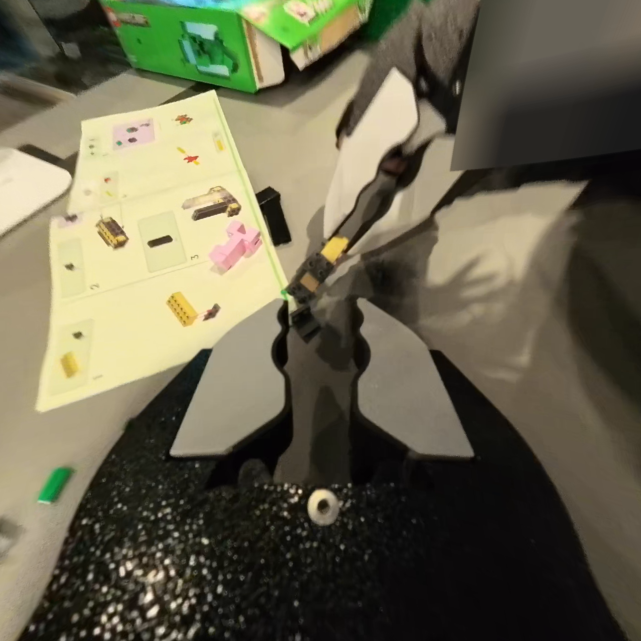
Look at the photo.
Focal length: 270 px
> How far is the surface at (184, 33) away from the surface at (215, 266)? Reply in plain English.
The 3D distance between the surface at (184, 33) and the surface at (215, 266) comes to 369 millimeters.
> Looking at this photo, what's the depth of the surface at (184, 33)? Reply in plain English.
The surface at (184, 33) appears at a camera distance of 354 millimeters.
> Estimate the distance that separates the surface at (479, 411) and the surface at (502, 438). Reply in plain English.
Taking depth into account, the surface at (479, 411) and the surface at (502, 438) are 8 millimeters apart.
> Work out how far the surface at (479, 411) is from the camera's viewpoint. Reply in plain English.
From the viewpoint of this photo, the surface at (479, 411) is 73 millimeters away.
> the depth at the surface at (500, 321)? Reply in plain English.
Measured from the camera, the surface at (500, 321) is 186 millimeters away.
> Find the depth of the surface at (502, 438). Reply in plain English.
Measured from the camera, the surface at (502, 438) is 66 millimeters away.
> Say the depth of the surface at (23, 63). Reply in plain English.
The distance between the lens and the surface at (23, 63) is 2418 millimeters.
